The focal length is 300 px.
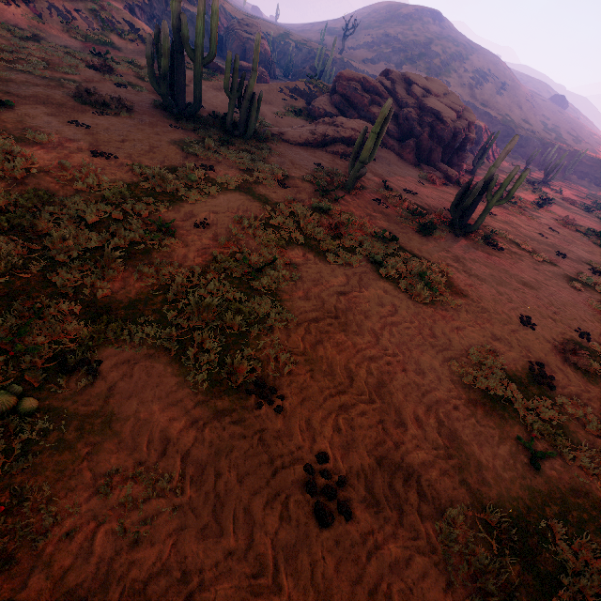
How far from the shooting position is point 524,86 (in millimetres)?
72875

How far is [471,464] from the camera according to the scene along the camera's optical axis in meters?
4.73

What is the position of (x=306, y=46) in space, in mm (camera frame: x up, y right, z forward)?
(44247, 1063, 52344)

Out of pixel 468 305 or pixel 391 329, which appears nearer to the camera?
pixel 391 329

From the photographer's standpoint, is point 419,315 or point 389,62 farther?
point 389,62

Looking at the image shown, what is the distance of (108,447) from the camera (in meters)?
3.53

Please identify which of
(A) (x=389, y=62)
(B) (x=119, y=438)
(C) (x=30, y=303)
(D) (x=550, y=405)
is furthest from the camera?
(A) (x=389, y=62)

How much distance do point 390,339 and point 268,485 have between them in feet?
12.8

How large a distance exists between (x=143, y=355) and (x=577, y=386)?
939 cm

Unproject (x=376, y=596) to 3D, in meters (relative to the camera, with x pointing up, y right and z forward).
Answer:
(-3.16, 0.81, 3.20)

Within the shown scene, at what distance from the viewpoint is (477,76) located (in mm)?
62312

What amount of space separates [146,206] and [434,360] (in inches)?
300

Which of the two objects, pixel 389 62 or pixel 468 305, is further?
pixel 389 62

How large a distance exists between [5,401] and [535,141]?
249 feet

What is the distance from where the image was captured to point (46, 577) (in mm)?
2660

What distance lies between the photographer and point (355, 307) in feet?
22.9

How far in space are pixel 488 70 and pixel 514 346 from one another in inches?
3301

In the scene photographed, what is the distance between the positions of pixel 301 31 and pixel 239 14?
80.3ft

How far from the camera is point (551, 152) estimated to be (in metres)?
48.7

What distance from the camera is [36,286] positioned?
16.0ft

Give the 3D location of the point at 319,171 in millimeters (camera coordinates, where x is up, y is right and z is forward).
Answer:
(5905, 880, 13742)

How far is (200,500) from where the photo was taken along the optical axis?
3385 mm

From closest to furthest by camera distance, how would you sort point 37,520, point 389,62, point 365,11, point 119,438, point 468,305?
point 37,520, point 119,438, point 468,305, point 389,62, point 365,11
